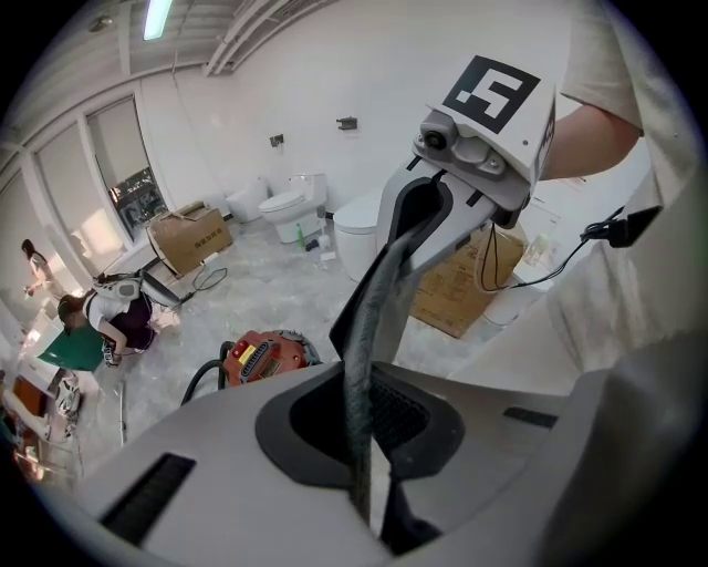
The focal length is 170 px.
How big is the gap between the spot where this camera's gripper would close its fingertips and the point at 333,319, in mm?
924

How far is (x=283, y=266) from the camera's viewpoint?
1.41 meters

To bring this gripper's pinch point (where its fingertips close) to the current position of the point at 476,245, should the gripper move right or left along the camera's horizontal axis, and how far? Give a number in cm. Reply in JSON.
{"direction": "right", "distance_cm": 44.9}

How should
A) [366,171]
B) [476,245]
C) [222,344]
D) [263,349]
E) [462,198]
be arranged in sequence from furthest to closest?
1. [366,171]
2. [222,344]
3. [476,245]
4. [263,349]
5. [462,198]

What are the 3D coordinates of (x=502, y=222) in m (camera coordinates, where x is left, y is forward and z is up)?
(-0.136, 0.117, 0.054)

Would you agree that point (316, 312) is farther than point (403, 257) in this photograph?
Yes

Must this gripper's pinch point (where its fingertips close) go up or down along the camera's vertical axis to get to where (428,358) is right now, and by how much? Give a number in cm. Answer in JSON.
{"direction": "down", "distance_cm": 36.1}

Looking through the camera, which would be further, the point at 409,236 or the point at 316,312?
the point at 316,312

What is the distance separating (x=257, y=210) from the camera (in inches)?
88.32

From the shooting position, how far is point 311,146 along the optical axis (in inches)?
62.08

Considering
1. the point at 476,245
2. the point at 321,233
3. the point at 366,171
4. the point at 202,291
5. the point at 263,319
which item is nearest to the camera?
the point at 476,245

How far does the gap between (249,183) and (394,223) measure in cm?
290.4

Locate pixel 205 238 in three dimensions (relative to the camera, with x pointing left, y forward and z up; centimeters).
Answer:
(163.4, 147.0, 47.0)

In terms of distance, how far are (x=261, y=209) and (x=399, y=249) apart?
5.313 feet

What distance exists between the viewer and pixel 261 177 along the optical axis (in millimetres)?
2255

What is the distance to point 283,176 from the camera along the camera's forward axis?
208.1cm

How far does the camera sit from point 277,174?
2109 mm

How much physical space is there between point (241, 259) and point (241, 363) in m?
1.47

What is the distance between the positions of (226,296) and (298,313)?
686 millimetres

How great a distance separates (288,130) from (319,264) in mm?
1780

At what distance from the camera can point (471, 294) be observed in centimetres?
64.5

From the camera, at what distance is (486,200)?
0.320 feet

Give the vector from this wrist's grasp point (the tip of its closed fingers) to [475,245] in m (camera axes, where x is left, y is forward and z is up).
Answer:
(-0.447, 0.425, 0.187)

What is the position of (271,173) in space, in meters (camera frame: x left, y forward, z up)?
(1.237, 2.146, 1.645)

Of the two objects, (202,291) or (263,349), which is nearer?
(263,349)

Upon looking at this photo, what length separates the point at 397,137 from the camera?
112.5 cm

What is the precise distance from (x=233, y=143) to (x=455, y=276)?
3394mm
